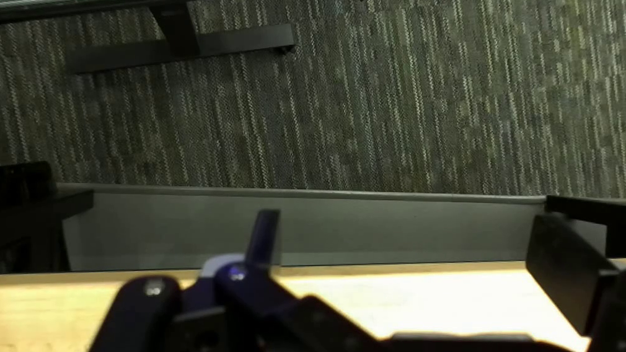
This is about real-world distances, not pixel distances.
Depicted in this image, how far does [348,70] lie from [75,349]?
1.203 metres

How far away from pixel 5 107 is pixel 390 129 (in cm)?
109.1

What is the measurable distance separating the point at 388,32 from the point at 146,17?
0.723 metres

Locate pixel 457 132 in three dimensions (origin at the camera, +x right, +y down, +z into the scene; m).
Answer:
(0.478, -0.142, 1.488)

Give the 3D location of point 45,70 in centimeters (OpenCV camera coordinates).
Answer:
(-72.2, -28.6, 125.0)

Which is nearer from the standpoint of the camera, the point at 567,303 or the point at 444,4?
the point at 567,303

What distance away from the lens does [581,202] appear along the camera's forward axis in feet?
4.428

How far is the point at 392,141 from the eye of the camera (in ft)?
4.774

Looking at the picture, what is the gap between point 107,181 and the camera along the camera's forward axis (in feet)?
4.252

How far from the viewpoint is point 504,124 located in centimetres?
150.9

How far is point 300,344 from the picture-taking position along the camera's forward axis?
0.275ft

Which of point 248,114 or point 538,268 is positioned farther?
point 248,114

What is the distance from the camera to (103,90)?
4.194 feet

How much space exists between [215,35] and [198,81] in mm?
140

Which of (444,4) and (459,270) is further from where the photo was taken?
(444,4)

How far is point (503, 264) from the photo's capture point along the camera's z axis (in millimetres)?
417

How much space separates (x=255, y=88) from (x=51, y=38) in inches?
21.91

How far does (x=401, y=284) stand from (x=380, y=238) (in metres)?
1.065

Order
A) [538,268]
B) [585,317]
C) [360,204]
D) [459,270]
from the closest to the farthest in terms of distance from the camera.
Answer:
[585,317] < [538,268] < [459,270] < [360,204]

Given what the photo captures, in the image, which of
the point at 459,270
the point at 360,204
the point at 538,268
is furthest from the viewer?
the point at 360,204

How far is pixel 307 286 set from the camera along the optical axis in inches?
14.65

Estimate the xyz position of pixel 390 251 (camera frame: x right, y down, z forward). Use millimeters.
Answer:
(248, 242, 1440)

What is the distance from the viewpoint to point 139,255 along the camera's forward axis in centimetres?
135.6
